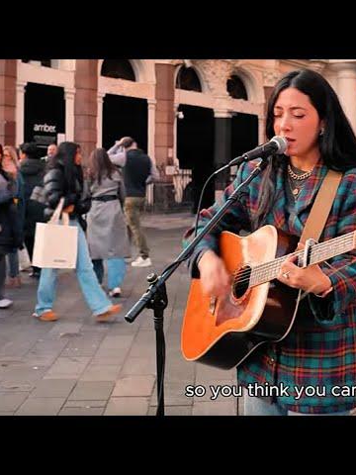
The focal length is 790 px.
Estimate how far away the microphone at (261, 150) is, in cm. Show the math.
Edge pixels: (229, 162), (287, 145)
Physical size parallel to the image plane ≈ 21.1 cm
Size in the image = √((287 − 229)² + (162 − 145)²) = 60 px
Depth = focal length × physical size ÷ size in the image = 790 × 21.1 ÷ 60 = 277.8 cm
